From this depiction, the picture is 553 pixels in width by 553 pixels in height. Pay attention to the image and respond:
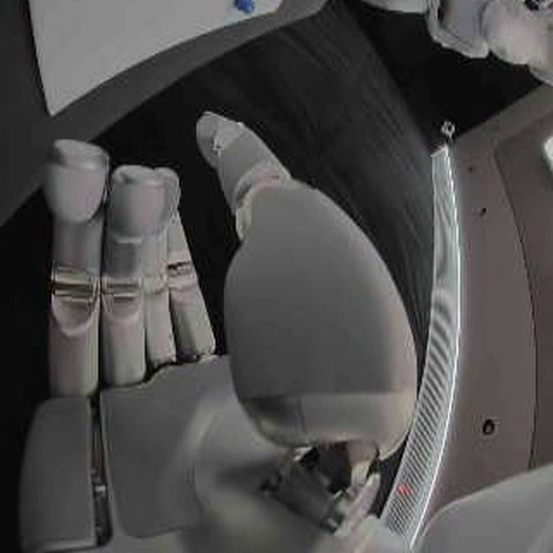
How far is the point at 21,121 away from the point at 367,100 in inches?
79.08

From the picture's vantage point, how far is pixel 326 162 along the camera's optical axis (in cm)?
108.0

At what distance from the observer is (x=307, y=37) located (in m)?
1.167

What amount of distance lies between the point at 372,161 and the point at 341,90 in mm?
423

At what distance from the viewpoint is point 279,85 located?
0.936 metres

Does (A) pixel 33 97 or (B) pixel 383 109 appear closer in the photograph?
(A) pixel 33 97

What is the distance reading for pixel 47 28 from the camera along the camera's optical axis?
0.049 m

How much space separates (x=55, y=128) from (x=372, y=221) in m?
1.429

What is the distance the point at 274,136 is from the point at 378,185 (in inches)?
34.59

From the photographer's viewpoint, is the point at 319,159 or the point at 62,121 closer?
the point at 62,121

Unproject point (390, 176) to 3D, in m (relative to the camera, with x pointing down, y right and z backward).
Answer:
(-0.551, 0.873, -1.595)

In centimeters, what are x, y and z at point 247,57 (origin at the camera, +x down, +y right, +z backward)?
(-76.6, -9.1, -82.7)

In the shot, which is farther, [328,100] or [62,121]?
[328,100]

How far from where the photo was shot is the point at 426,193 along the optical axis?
7.334 ft

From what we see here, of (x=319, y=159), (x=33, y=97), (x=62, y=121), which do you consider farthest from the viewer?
(x=319, y=159)

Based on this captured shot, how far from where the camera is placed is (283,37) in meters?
1.010

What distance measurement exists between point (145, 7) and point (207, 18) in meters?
0.099

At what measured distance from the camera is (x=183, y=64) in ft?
0.734

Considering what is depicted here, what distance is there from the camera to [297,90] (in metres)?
1.013

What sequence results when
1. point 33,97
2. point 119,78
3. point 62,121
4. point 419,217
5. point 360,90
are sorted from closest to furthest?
point 33,97
point 62,121
point 119,78
point 360,90
point 419,217

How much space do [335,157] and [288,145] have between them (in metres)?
0.337

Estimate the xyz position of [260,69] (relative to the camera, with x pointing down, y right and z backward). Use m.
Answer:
(-0.736, -0.034, -0.871)

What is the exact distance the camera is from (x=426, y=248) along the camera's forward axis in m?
1.995
